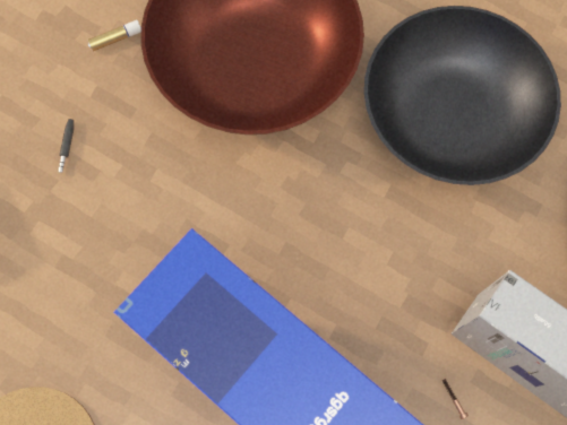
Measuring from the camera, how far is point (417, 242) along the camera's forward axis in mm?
584

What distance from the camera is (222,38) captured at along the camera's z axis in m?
0.632

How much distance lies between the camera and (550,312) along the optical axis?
0.479 meters

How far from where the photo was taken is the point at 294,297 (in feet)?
1.876

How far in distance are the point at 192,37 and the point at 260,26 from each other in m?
0.058

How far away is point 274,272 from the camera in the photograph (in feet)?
1.895

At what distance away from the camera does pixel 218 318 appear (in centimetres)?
36.9

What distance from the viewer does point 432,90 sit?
2.024 feet

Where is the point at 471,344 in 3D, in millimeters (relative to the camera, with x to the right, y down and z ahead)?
(137, 96, 548)

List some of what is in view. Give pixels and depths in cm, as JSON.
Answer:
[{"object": "battery", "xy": [114, 35], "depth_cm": 62.6}, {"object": "box", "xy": [277, 375], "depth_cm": 36.1}, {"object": "bowl", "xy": [251, 35], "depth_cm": 63.2}]

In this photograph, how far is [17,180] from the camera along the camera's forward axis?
60.0 centimetres

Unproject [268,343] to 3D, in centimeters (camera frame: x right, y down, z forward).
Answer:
(-0.7, 6.3, 36.6)
